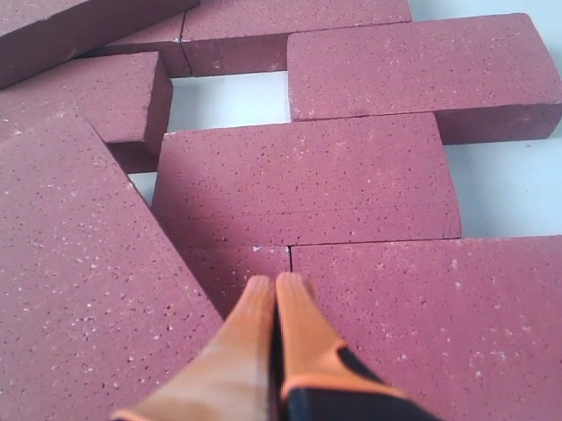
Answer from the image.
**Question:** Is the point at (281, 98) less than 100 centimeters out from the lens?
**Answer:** Yes

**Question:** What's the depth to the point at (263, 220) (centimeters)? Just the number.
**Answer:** 33.0

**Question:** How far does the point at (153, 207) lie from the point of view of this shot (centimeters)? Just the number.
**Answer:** 34.5

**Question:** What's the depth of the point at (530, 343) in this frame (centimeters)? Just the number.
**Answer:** 26.7

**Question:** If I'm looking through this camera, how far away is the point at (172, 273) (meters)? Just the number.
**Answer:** 0.259

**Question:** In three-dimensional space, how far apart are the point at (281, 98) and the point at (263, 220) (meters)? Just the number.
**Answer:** 0.179

